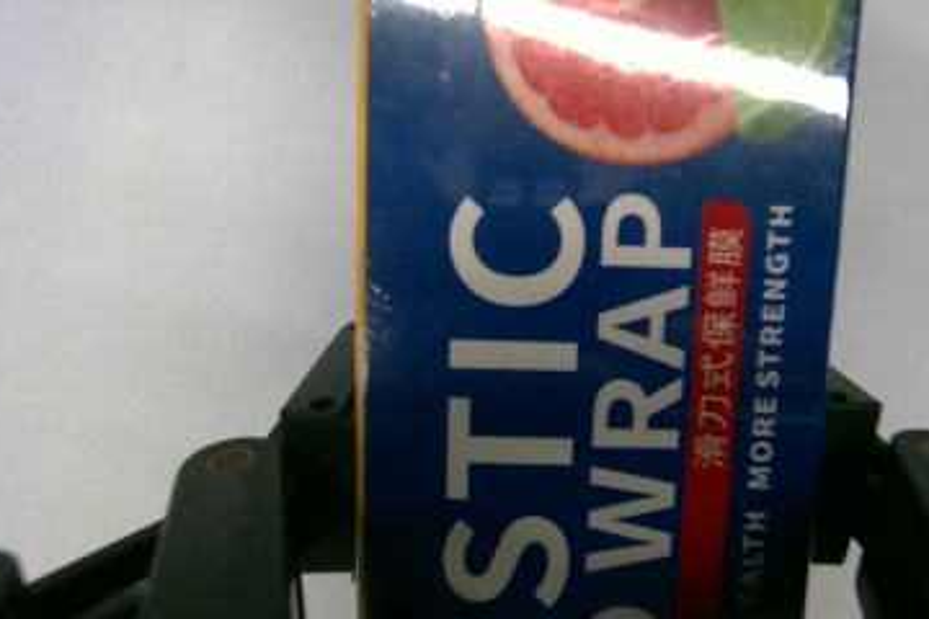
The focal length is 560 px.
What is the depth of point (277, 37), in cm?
10.8
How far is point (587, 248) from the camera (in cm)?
5.3
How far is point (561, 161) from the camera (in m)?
0.05
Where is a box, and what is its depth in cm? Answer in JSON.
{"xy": [607, 140], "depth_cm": 5.2}
